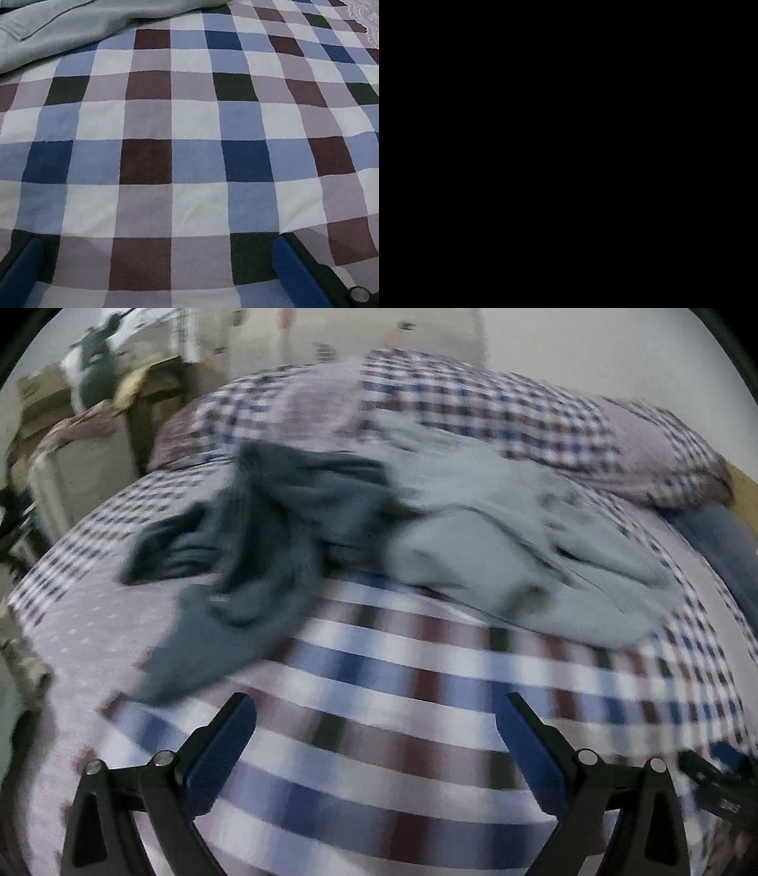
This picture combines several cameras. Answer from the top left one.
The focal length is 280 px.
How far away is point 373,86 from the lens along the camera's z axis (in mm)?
173

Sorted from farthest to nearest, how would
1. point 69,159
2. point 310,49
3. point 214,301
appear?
point 310,49, point 69,159, point 214,301

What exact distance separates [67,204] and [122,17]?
0.14 meters

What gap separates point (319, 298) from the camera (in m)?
0.07

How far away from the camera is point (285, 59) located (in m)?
0.18

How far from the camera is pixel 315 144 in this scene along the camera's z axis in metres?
0.14

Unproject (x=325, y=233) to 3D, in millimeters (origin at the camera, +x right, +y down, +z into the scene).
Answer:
(63, 35, 113)

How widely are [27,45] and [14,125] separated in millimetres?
69

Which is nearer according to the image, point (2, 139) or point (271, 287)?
point (271, 287)

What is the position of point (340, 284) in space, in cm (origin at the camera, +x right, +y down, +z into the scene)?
(5.0, 4.2, 7.4)

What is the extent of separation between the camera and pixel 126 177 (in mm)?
126

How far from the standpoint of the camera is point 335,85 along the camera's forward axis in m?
0.17

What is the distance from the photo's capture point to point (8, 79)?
15.6 cm

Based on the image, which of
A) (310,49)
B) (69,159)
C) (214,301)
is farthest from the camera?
(310,49)

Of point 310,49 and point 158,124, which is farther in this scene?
point 310,49

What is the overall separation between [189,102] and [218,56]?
4.7 cm

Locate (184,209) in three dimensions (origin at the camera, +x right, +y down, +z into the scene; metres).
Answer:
(-0.002, 0.024, 0.119)

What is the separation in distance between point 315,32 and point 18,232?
0.26 meters

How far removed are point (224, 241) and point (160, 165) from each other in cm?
4.6

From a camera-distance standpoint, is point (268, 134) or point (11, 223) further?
point (268, 134)

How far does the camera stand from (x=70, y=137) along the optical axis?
0.13 metres

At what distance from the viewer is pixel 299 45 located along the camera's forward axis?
194 millimetres
